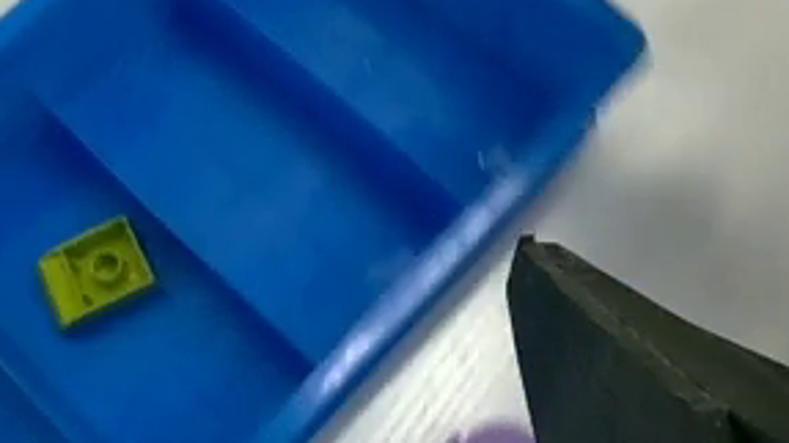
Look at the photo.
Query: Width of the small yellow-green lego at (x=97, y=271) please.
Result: Looks like 44 mm.
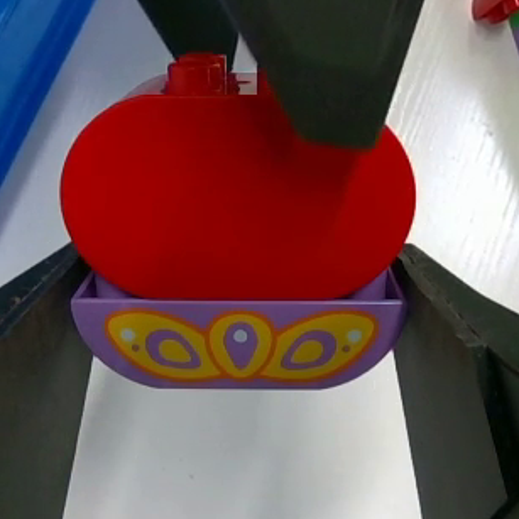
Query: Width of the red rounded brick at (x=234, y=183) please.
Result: Looks like 38 mm.
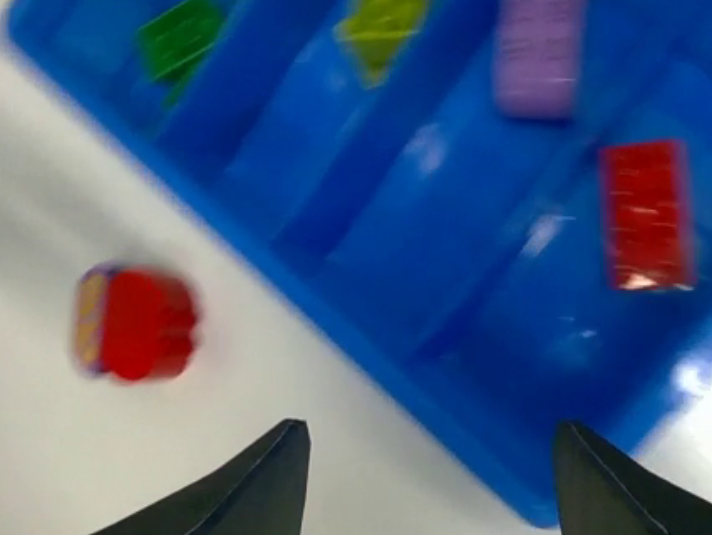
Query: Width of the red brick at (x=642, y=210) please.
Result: Looks like 35 mm.
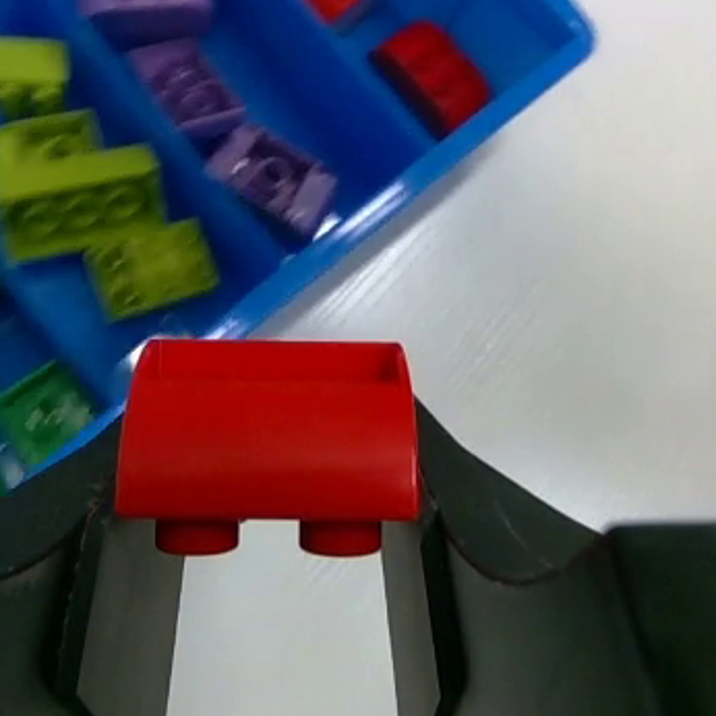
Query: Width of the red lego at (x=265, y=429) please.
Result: Looks like 35 mm.
